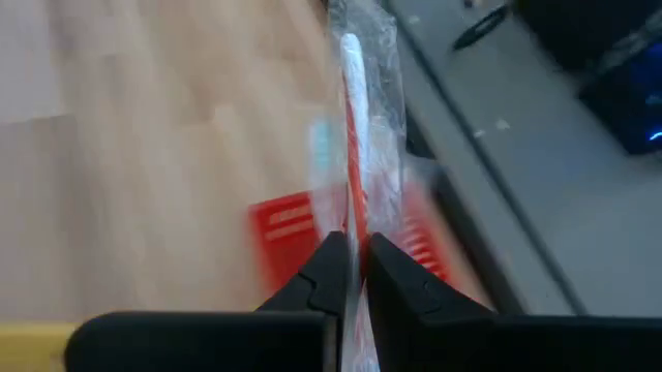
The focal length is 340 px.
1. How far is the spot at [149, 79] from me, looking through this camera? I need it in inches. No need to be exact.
11 in
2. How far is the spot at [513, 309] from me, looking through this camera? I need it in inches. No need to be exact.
10 in
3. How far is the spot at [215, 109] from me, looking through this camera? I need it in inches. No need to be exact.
11 in
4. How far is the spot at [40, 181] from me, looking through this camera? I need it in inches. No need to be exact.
9 in
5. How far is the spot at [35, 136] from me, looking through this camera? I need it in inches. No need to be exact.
9 in
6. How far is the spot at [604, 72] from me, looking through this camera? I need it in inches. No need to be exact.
71 in
